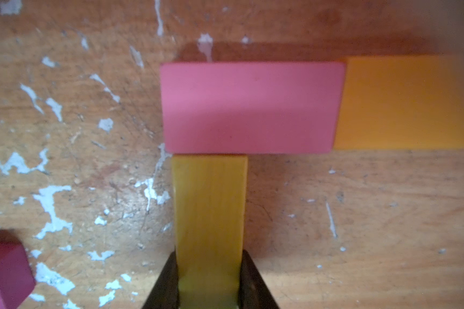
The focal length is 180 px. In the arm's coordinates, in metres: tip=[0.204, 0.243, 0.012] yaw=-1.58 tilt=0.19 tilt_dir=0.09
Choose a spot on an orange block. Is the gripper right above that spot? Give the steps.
Orange block: pixel (404, 103)
Going straight down, the gripper lands at: (210, 262)
Gap right in the picture ≈ 0.065 m
Gap up in the picture ≈ 0.076 m
Picture right, in the arm's axes = (cos(yaw), sin(yaw)) = (cos(-1.58), sin(-1.58)) = (-0.009, -1.000)
Picture up, in the arm's axes = (-sin(yaw), cos(yaw)) = (1.000, -0.009)
Move = gap right × picture right + gap up × picture up = 0.065 × (-0.009, -1.000) + 0.076 × (1.000, -0.009) = (0.075, -0.066) m
Target = tip + move = (0.204, 0.243) + (0.075, -0.066) = (0.279, 0.177) m
Length of the move = √(0.075² + (-0.066)²) = 0.100 m
Lined up (within 0.02 m)? 0.100 ≥ 0.02, so no
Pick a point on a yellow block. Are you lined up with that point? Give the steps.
Yellow block: pixel (209, 210)
Going straight down, the gripper lands at: (210, 262)
Gap right in the picture ≈ 0.000 m
Gap up in the picture ≈ 0.036 m
Picture right, in the arm's axes = (cos(yaw), sin(yaw)) = (cos(-1.58), sin(-1.58)) = (-0.009, -1.000)
Picture up, in the arm's axes = (-sin(yaw), cos(yaw)) = (1.000, -0.009)
Move = gap right × picture right + gap up × picture up = 0.000 × (-0.009, -1.000) + 0.036 × (1.000, -0.009) = (0.036, 0.000) m
Target = tip + move = (0.204, 0.243) + (0.036, 0.000) = (0.240, 0.243) m
Length of the move = √(0.036² + 0.000²) = 0.036 m
Lined up (within 0.02 m)? 0.036 ≥ 0.02, so no
